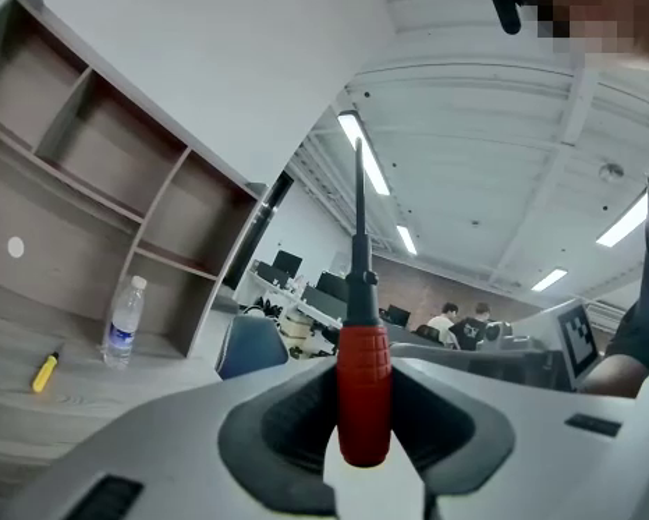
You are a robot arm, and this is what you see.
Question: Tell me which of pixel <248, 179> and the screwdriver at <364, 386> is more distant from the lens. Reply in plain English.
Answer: Pixel <248, 179>, I'd say.

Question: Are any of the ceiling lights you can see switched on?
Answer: Yes, they're lit.

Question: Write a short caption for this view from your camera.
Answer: Gripper holding a screwdriver in an office

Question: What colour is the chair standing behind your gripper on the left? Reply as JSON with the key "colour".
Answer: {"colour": "blue"}

